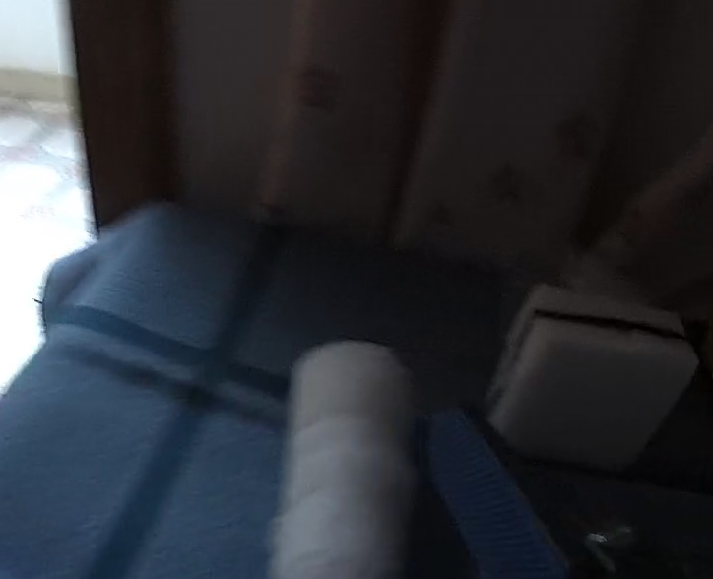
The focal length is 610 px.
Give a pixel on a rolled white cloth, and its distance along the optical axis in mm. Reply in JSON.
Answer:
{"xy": [345, 490], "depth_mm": 147}

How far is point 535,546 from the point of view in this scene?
0.079 metres

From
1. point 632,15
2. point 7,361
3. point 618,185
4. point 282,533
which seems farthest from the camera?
point 7,361

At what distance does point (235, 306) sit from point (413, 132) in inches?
3.73

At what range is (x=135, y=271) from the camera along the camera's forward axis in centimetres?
23.0

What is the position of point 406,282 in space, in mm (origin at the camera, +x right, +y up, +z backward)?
(21, 3, -250)

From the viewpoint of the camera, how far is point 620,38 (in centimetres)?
19.0

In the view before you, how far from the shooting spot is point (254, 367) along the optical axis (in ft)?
0.675

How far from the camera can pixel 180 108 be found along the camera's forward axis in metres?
0.281

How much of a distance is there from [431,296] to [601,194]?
0.282ft

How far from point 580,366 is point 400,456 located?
0.057m

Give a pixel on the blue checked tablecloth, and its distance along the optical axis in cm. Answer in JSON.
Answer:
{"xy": [118, 554], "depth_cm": 14.5}

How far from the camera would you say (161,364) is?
0.198 m

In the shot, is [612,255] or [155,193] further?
[155,193]

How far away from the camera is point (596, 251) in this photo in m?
0.249

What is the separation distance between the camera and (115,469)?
165 mm

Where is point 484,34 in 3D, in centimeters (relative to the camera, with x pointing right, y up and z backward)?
(4.7, 8.3, -18.8)

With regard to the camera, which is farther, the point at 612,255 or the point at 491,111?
the point at 612,255

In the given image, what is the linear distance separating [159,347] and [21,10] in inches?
80.06
